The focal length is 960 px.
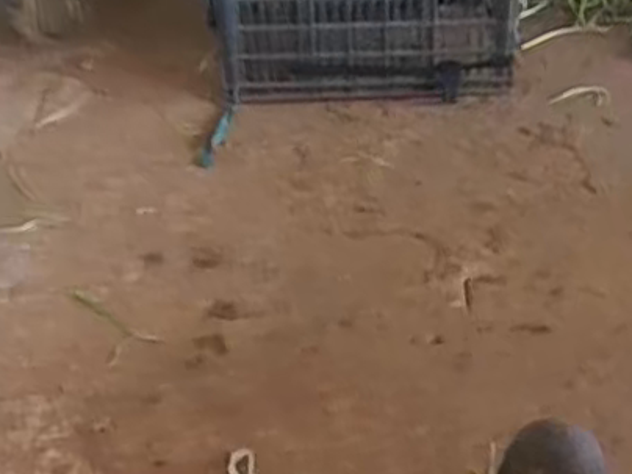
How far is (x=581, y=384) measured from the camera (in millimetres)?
1058

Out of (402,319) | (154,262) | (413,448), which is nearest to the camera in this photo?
(413,448)

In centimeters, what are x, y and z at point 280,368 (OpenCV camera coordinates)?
(-4.0, 15.0, 110.8)

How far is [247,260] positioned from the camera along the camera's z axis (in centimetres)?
129.6

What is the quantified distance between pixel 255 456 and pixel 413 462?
16.2 cm

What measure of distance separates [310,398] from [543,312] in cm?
31.5

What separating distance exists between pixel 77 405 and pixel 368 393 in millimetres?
321

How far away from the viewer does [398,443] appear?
100.8 cm

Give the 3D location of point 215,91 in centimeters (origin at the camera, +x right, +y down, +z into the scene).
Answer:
(-17.5, -25.4, 168.9)

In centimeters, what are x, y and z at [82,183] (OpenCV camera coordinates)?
(-34.6, -7.9, 144.8)

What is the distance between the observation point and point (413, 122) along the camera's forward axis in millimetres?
1601

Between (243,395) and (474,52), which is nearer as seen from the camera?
(243,395)

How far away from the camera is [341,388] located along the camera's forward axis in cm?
107.7

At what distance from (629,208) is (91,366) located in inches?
29.56

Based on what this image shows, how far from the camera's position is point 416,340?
3.704 ft

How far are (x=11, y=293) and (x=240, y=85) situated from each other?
59.8 centimetres

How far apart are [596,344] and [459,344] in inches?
6.28

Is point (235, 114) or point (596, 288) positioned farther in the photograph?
point (235, 114)

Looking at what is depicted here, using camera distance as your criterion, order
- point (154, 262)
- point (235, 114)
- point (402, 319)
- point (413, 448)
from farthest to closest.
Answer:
point (235, 114) > point (154, 262) > point (402, 319) > point (413, 448)

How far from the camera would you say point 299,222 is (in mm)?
1352

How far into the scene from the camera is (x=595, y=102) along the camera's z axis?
161.7 cm

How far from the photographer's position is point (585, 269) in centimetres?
122.4

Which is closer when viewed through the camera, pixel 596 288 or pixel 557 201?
pixel 596 288
